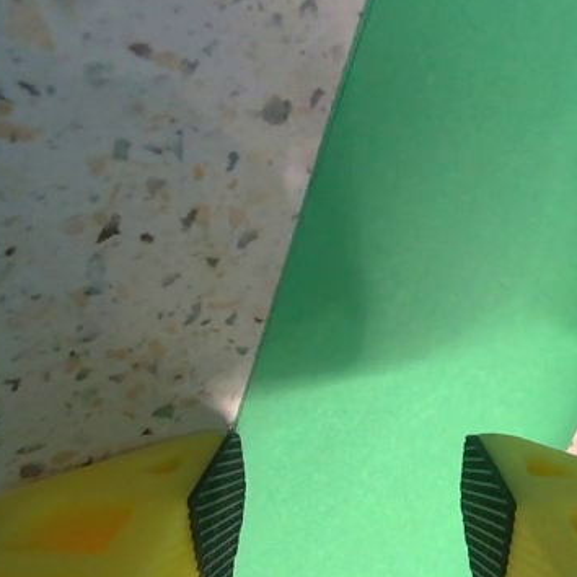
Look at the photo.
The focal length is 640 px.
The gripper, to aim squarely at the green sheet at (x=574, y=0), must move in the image up.
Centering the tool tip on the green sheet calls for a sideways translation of 33 millimeters right.
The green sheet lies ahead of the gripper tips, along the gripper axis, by 33 millimeters.
